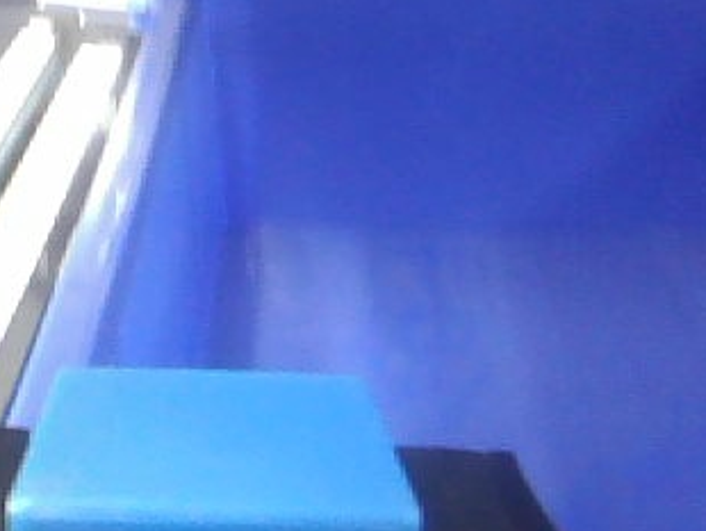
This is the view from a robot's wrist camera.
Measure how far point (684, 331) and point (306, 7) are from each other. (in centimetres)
25.9 centimetres

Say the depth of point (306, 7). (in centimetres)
61.4 centimetres

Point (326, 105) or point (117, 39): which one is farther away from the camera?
point (117, 39)

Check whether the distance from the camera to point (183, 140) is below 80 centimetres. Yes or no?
yes

